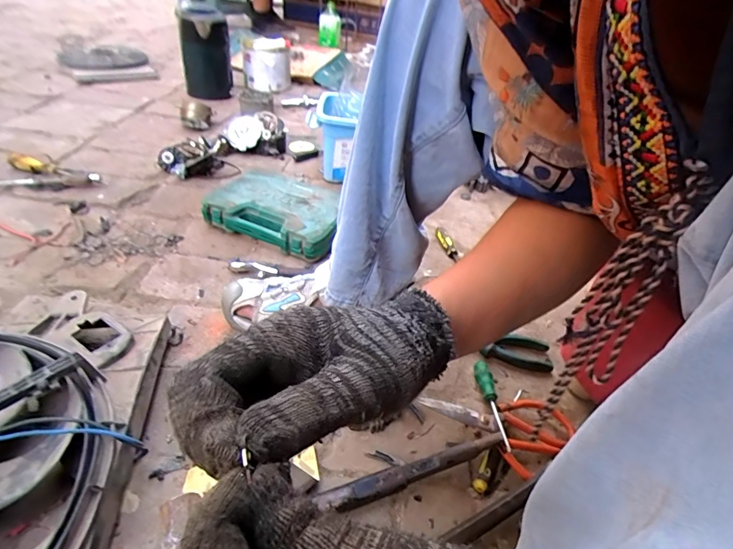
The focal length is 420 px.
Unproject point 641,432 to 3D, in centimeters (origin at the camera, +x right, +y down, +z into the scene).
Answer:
(10.8, 6.2, 16.4)

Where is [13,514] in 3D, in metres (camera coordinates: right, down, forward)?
(-0.333, 0.226, 0.394)

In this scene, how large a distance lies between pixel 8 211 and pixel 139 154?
1.038 ft

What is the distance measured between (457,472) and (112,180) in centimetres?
89.5

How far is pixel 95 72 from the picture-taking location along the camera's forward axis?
4.549ft

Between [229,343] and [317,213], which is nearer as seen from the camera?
[229,343]

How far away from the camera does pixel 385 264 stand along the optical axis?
1.679 feet

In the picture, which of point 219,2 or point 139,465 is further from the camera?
point 219,2

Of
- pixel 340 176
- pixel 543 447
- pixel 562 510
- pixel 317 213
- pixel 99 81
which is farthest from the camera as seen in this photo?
pixel 99 81

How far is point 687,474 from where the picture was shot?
0.15 metres

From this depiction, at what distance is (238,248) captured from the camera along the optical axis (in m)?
0.76

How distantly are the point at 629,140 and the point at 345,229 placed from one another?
11.03 inches

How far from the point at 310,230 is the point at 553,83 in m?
0.53

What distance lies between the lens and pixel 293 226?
0.74 m

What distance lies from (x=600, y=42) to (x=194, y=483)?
1.593ft

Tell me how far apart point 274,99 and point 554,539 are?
54.58 inches

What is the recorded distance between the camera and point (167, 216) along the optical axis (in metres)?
0.83

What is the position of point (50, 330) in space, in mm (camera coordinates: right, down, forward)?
(-387, 68, 512)

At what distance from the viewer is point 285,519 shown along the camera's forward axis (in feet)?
0.46

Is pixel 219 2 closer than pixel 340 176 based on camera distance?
No

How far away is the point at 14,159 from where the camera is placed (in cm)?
98.8

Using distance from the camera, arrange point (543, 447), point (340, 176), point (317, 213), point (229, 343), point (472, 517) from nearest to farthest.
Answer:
point (229, 343)
point (472, 517)
point (543, 447)
point (317, 213)
point (340, 176)

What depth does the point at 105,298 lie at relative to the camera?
2.071 ft
